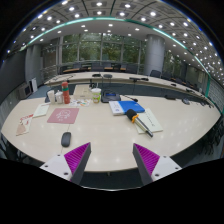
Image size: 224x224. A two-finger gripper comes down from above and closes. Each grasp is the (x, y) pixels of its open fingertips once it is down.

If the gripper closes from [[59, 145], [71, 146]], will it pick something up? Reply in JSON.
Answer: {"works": false, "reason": "slips"}

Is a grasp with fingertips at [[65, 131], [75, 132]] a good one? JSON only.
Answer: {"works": false, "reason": "misses"}

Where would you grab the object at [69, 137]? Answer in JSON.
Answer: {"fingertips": [[60, 141], [72, 137]]}

